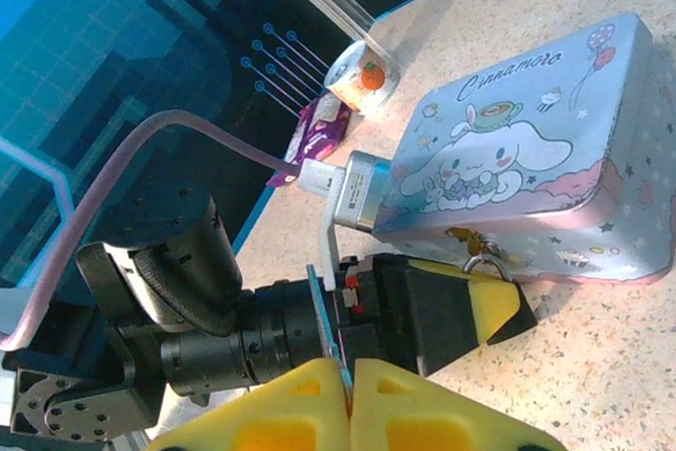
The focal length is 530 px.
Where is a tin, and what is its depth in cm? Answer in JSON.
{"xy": [545, 133], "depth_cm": 28.1}
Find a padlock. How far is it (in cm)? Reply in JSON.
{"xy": [487, 263], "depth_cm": 30.3}
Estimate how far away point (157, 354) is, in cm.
28.1
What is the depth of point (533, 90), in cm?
31.0
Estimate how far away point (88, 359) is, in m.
0.271
